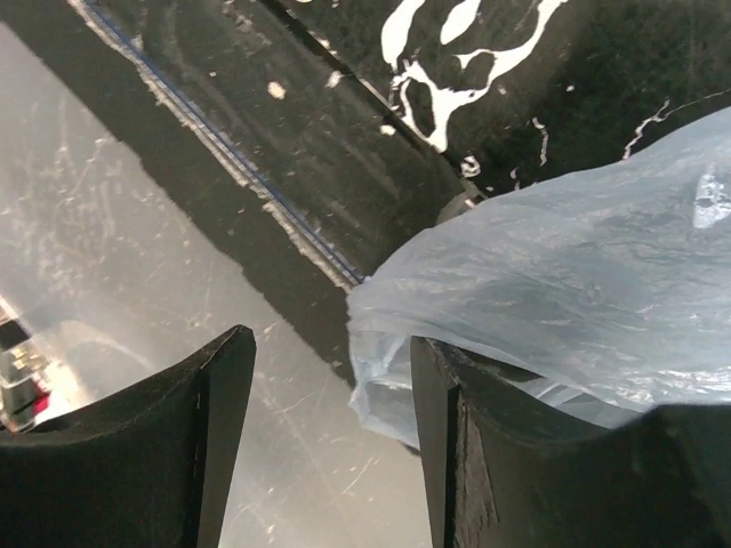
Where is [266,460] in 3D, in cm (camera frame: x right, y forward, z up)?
(-6.8, 33.7, -12.8)

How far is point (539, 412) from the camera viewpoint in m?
0.082

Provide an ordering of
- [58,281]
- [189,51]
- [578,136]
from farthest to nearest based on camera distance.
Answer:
[58,281], [189,51], [578,136]

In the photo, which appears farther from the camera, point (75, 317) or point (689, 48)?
point (75, 317)

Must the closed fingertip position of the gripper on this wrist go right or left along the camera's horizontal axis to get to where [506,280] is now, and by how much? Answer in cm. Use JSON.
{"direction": "right", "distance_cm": 5.3}

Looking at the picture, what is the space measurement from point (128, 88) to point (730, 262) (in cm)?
25.1

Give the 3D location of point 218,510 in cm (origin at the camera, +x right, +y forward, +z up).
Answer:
(-3.3, 11.0, -5.4)

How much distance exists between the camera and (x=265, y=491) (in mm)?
361

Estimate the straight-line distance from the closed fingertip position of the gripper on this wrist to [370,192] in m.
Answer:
0.064

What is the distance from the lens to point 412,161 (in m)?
0.170

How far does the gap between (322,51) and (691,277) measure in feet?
0.436

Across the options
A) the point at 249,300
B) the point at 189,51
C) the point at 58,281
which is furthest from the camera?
the point at 58,281

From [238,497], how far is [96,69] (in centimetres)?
32.7

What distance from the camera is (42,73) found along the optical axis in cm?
27.6

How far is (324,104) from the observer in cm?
18.1

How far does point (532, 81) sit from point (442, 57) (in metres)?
0.028

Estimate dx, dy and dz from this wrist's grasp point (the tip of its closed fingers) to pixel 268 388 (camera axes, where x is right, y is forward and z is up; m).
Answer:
(-0.046, 0.141, -0.048)

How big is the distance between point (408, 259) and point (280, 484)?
0.794ft

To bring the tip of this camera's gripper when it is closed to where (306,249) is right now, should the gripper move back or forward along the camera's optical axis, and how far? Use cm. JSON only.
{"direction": "forward", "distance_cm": 6.8}

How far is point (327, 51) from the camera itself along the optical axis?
0.170m

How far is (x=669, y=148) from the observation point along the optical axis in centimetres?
12.2

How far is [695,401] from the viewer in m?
0.142

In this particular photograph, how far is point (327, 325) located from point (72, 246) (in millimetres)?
243

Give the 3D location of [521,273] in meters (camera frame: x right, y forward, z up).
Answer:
(0.045, 0.145, 0.000)

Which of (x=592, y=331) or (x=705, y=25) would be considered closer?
(x=705, y=25)

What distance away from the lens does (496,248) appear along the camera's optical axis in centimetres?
14.7

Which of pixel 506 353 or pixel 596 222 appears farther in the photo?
pixel 506 353
